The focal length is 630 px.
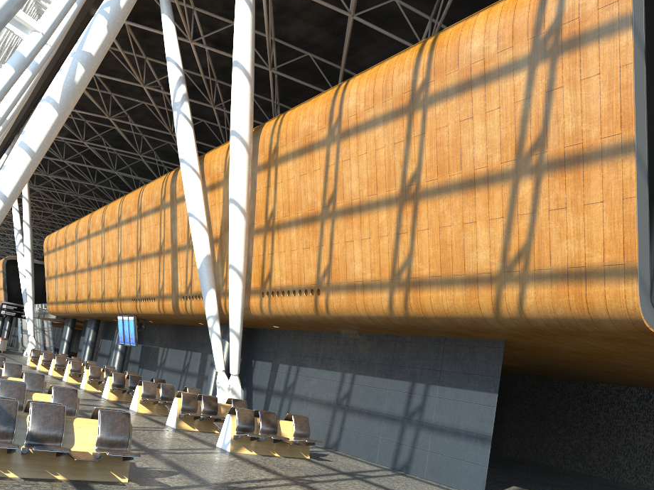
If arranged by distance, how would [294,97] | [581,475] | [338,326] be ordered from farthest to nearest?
1. [294,97]
2. [581,475]
3. [338,326]

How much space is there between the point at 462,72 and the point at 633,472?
1540 cm

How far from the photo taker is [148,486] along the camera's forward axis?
771 cm

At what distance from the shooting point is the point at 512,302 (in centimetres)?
977

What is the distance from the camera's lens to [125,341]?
27427mm

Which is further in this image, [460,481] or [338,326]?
[338,326]

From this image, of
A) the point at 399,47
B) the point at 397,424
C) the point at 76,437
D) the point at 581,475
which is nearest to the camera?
the point at 76,437

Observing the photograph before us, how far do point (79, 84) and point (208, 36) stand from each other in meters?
19.3

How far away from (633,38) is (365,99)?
565cm

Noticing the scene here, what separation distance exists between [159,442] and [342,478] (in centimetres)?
368

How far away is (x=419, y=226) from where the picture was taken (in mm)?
11600

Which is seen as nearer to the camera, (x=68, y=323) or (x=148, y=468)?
(x=148, y=468)

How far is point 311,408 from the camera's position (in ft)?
54.8

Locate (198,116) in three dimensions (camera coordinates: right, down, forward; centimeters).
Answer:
(-863, -855, 4369)

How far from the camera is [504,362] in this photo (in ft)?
57.2

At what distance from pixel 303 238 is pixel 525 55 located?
682 cm

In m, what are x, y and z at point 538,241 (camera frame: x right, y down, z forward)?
(3.17, -0.06, 9.40)

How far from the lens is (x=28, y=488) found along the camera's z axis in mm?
6642

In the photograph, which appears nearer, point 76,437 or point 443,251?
point 76,437

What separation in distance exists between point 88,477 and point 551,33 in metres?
8.74

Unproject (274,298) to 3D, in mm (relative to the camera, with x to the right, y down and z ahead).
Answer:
(-1363, 1383, 16102)

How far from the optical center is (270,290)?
16.3 meters

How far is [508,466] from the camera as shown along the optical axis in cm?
1867
